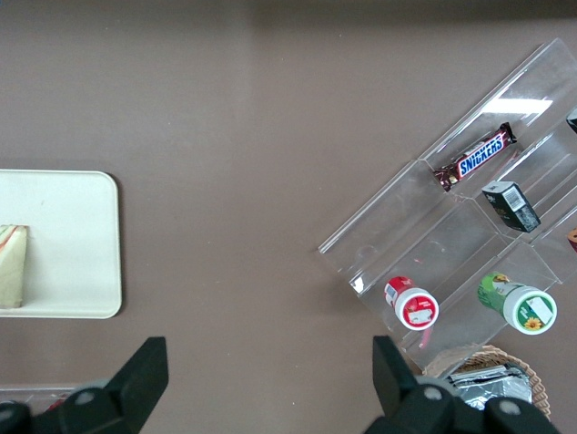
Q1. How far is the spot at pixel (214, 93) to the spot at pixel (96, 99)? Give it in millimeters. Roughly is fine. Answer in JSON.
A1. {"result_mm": 195}

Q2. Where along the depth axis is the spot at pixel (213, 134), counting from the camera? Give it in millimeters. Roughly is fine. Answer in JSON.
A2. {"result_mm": 605}

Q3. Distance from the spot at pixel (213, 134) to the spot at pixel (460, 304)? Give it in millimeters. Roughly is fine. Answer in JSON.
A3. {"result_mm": 505}

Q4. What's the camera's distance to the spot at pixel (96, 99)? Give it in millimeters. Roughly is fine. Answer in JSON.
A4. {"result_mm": 606}

